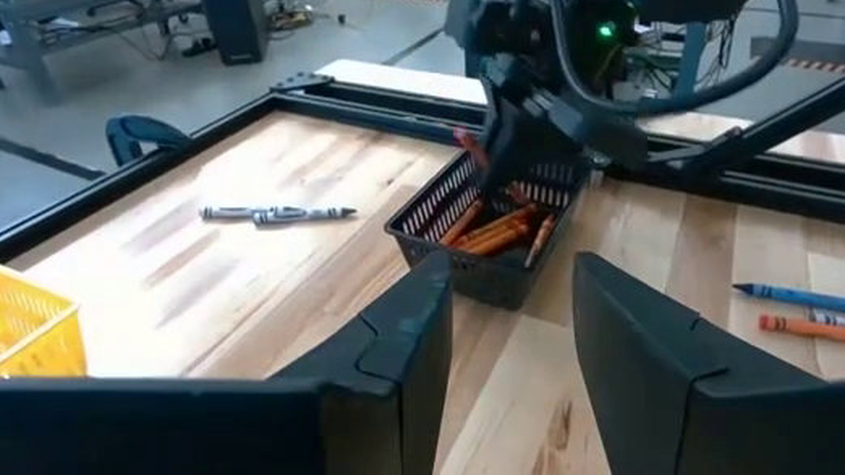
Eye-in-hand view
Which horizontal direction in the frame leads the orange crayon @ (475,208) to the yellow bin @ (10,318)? Left
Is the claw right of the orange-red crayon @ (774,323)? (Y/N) N
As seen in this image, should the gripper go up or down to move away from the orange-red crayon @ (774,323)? Up
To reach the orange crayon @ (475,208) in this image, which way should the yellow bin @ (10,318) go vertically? Up
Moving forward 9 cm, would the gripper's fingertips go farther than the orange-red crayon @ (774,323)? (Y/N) N
